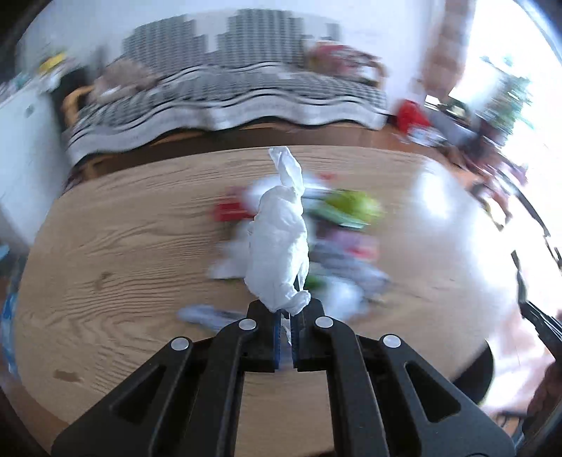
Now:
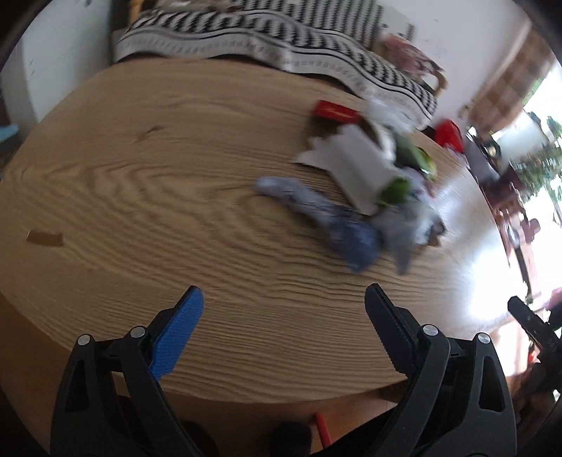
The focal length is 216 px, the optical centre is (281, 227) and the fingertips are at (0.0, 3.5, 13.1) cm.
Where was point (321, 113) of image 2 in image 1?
[219, 217]
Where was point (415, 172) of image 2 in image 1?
[341, 234]
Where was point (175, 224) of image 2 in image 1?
[140, 361]
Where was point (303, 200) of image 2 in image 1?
[215, 325]
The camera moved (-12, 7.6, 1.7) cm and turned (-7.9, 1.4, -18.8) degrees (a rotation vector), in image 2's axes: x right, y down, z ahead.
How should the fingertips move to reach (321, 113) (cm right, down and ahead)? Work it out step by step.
Match in image 1: (219, 217)
Lens distortion: significant, but it mostly cancels in the depth
Without the rotation = (219, 217) rotated by (7.9, -1.4, 18.8) degrees = (224, 166)
Parallax in x = 224 - 321 = -97 px
Pixels from centre = 224 - 281 = -57 px
Depth = (focal length * move right - pixels from centre * move ahead) / parallax = (216 * (-12) - (-57) * 1.7) / (-97) = (-2592 - (-96.9)) / (-97) = -2495.1 / (-97) = 25.7 cm
Right of the camera ≈ 5.4 cm
Down from the camera ≈ -15.3 cm
From the fingertips = (right, down, depth) - fingertips = (5.4, -15.3, 25.7) - (0.0, 3.5, 13.1) = (5.4, -18.8, 12.6) cm
If I closed now, would that point be between the fingertips? no
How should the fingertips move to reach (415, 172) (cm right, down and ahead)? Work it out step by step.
Match in image 1: (341, 234)
Lens distortion: too large to triangulate
Depth by eye ≈ 26.8 cm
Right of the camera ≈ 19.8 cm
Down from the camera ≈ -8.1 cm
From the fingertips = (right, down, depth) - fingertips = (19.8, -8.1, 26.8) - (0.0, 3.5, 13.1) = (19.8, -11.6, 13.7) cm
If I closed now, would that point be between the fingertips? no
